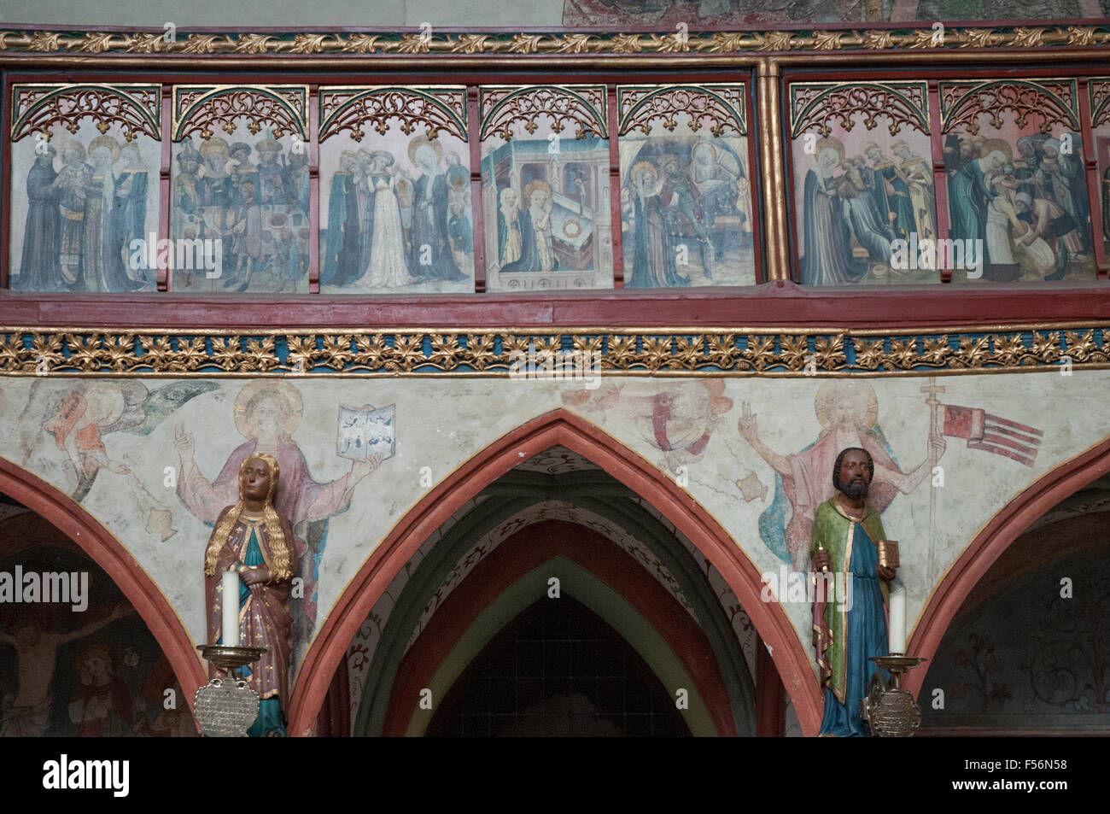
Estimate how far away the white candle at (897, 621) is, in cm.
864.1
